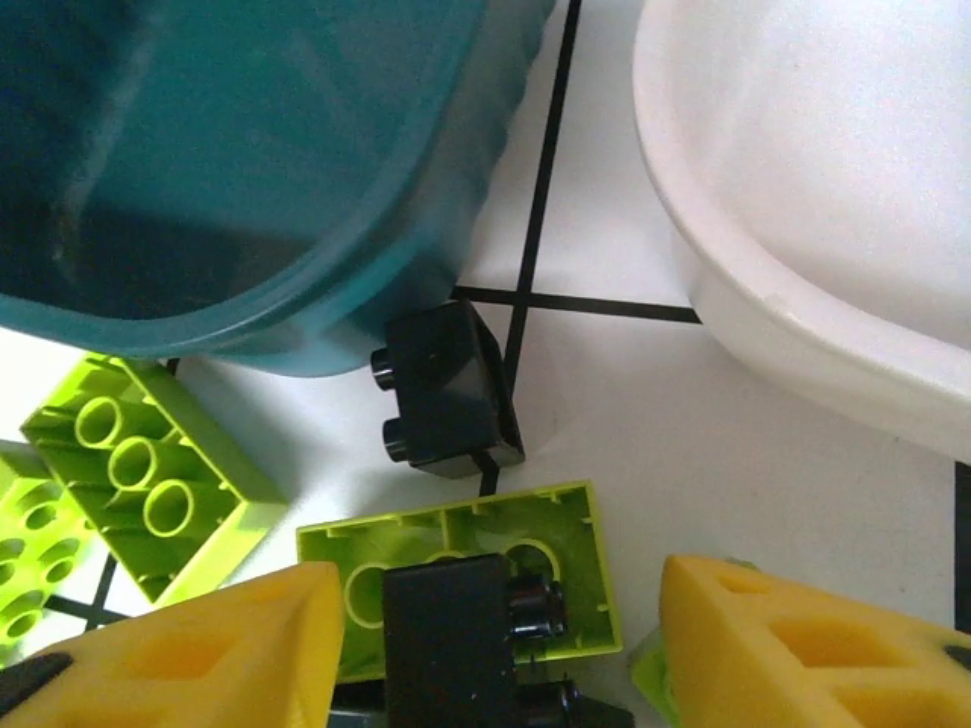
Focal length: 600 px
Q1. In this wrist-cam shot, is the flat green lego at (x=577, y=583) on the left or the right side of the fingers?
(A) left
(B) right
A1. B

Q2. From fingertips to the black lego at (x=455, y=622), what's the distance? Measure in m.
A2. 0.009 m

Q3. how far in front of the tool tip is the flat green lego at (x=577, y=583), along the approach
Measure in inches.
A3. 0.7 in

